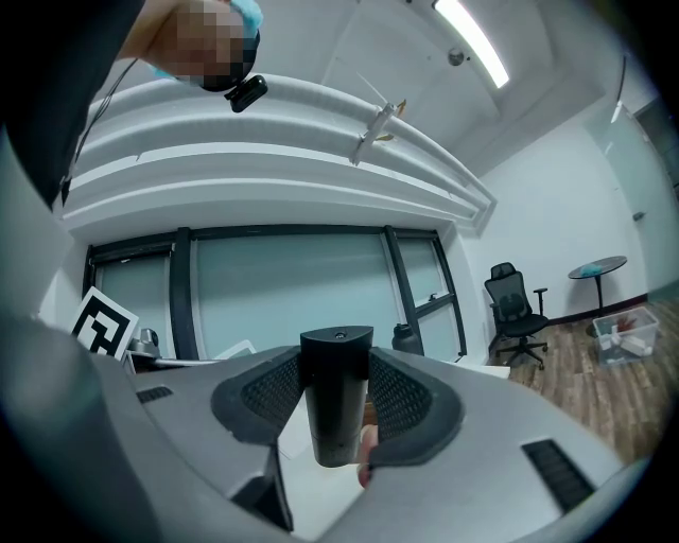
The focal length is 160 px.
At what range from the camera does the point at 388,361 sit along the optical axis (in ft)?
0.284

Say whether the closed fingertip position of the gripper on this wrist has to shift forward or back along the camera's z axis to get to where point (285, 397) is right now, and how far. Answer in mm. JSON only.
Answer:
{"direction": "back", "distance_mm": 22}

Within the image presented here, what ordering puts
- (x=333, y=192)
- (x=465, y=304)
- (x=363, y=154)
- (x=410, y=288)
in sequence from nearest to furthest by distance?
(x=363, y=154)
(x=333, y=192)
(x=410, y=288)
(x=465, y=304)

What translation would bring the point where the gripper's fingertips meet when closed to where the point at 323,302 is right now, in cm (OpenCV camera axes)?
(-9.8, 19.0, 105.6)

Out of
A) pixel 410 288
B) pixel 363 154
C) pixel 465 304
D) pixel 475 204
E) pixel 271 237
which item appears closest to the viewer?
pixel 363 154

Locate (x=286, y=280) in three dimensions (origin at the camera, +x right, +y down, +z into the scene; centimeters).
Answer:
(-35.6, 7.6, 110.3)

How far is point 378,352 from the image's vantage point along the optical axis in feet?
0.323

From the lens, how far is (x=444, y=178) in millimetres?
1225

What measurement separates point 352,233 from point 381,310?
0.731 meters

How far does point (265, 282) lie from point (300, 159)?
2.734ft

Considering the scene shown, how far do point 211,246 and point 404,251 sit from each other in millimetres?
1752

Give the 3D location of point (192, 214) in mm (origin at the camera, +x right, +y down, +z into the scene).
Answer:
(-858, -327, 732)

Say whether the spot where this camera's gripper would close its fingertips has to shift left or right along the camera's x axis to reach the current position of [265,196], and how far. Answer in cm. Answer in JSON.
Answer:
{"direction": "left", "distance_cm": 40.3}

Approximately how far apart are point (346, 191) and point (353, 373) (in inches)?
46.38

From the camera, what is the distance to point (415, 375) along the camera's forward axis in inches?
2.62

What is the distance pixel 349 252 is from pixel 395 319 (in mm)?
735

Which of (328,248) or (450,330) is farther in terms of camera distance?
(450,330)

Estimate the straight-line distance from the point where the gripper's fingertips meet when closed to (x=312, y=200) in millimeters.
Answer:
980

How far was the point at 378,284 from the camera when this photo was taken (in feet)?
4.619

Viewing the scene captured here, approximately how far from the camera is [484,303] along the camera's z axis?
1.597 meters

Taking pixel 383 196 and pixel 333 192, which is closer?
pixel 333 192

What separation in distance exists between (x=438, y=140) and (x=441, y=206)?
1.396 metres

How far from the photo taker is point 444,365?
0.072 m

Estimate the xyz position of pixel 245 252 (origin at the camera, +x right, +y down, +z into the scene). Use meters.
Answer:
(-0.643, -0.119, 1.033)

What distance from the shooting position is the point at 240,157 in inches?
28.66

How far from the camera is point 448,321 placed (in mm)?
1671

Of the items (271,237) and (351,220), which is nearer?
(271,237)
